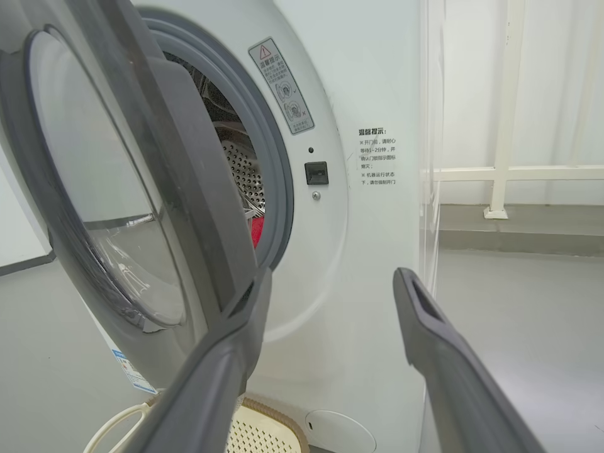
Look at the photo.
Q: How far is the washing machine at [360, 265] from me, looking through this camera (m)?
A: Roughly 0.296 metres from the viewpoint.
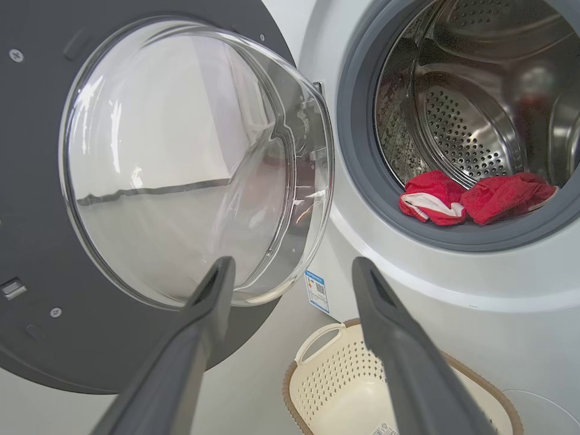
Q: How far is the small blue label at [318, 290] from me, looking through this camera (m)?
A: Roughly 0.693 metres from the viewpoint.
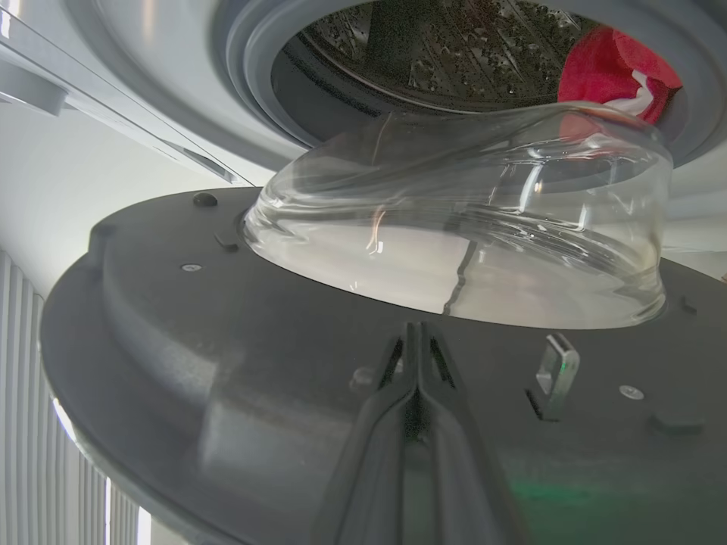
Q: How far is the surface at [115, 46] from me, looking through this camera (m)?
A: Roughly 0.200 metres from the viewpoint.
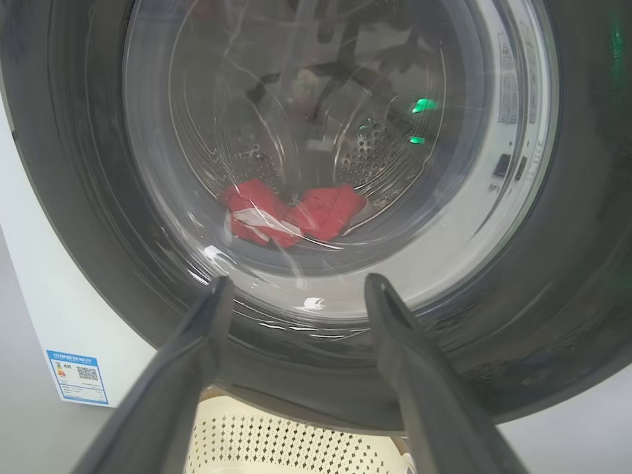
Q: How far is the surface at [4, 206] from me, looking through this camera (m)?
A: Roughly 0.306 metres from the viewpoint.
